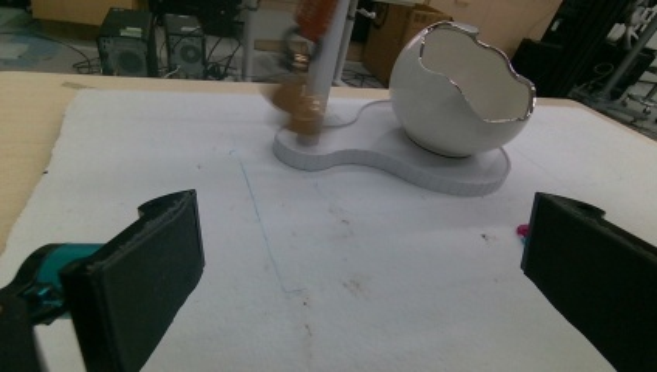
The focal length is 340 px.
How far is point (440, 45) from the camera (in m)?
0.331
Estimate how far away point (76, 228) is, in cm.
19.8
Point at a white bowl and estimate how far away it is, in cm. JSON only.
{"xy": [464, 99], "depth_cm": 27.1}
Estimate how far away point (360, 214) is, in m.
0.259
